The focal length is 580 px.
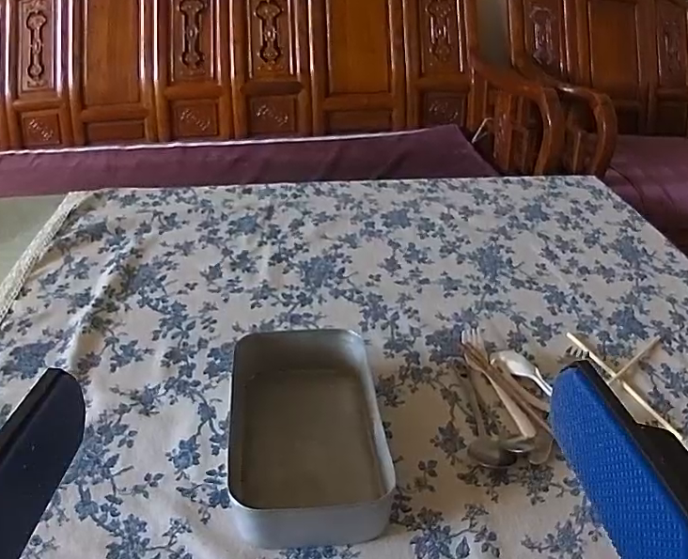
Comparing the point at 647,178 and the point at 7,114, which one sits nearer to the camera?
the point at 647,178

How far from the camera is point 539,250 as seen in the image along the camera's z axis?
2.630ft

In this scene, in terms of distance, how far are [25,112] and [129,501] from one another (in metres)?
1.486

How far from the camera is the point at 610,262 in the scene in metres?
0.772

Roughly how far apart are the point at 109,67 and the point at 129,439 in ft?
4.383

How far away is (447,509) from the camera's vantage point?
442mm

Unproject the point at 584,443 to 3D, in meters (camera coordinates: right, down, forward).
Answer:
(0.047, 0.033, 0.103)

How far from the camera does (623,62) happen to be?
5.180 ft

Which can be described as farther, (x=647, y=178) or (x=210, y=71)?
(x=210, y=71)

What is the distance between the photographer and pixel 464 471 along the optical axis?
47.9cm

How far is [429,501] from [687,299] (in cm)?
48.3

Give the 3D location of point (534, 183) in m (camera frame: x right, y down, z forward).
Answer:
(0.351, -0.169, 1.013)

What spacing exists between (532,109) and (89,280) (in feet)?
3.188

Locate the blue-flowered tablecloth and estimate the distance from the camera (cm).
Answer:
[367, 265], 76.8 cm

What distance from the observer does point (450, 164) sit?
4.457 feet

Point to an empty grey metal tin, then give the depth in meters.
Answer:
(309, 437), 0.509 meters

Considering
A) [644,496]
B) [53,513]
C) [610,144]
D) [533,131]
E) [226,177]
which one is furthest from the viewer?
[226,177]

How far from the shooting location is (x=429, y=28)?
1524mm

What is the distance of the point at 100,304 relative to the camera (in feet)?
2.207
